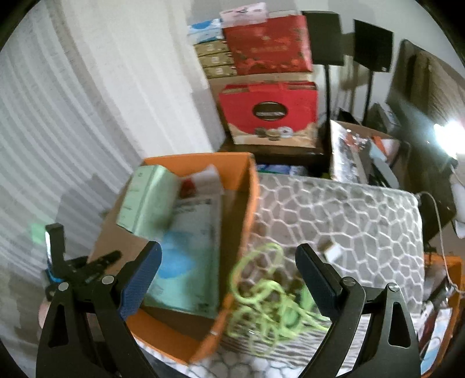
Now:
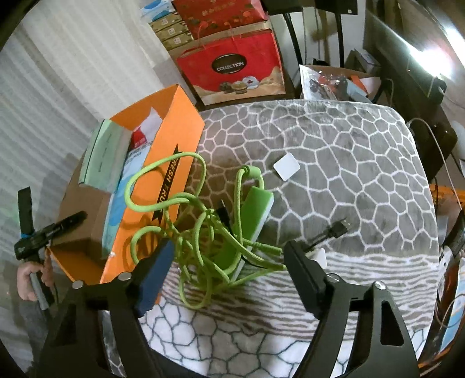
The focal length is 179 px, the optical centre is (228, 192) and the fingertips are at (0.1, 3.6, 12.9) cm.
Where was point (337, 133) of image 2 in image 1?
[368, 222]
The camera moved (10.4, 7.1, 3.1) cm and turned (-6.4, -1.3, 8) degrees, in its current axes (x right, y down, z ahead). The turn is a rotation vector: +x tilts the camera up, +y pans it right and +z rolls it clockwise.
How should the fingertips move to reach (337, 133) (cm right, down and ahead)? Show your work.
Same point in image 1: (368, 222)
Lens distortion: too large to triangulate
Estimated depth ≈ 20.3 cm
Right of the camera ≈ 15.1 cm
Down from the camera ≈ -8.1 cm
Offset = (right, down, depth) - fingertips = (15.1, -8.1, 20.3) - (0.1, 3.6, 12.9) = (15.0, -11.7, 7.4) cm
If I closed now, would that point be between the fingertips? no
